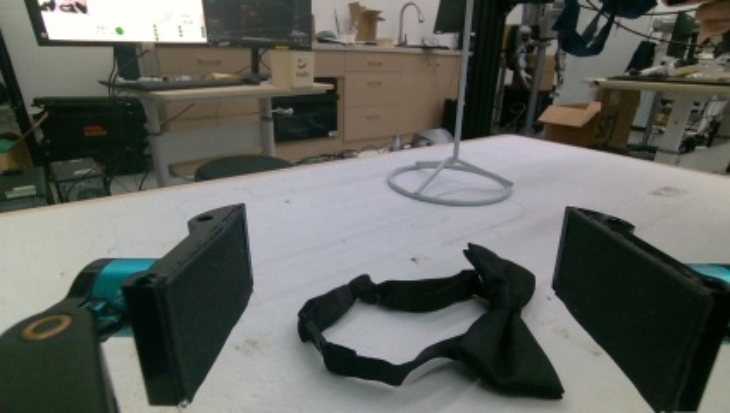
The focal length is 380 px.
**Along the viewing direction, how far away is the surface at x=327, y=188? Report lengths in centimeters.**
40.3 cm

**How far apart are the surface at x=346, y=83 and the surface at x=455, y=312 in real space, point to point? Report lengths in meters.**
2.770 m

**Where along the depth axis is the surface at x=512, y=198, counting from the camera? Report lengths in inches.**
15.4 in

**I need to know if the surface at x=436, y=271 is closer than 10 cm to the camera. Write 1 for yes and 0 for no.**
0

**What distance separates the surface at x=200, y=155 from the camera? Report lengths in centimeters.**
183.3 cm

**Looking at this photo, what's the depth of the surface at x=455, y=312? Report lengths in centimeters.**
21.4 cm

